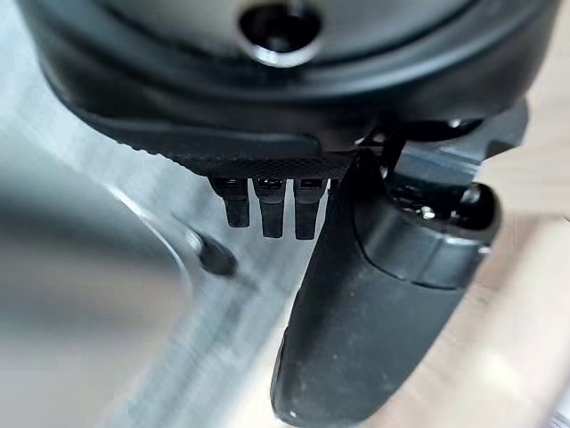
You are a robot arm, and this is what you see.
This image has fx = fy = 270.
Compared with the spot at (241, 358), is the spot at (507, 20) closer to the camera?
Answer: yes
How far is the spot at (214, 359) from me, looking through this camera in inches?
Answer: 23.5 in
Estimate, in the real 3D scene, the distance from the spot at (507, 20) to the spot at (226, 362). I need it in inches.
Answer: 27.0 in
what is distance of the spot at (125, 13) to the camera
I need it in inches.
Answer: 1.6 in
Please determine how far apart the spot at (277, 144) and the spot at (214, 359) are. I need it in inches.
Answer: 25.5 in
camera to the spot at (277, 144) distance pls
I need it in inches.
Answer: 2.3 in
